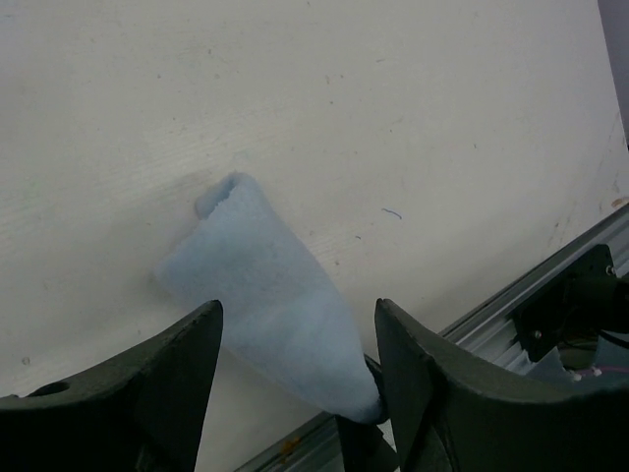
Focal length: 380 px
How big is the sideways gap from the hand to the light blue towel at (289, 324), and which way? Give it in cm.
Left: 1.1cm.

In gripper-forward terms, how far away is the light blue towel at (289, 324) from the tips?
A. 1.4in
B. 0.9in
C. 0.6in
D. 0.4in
A

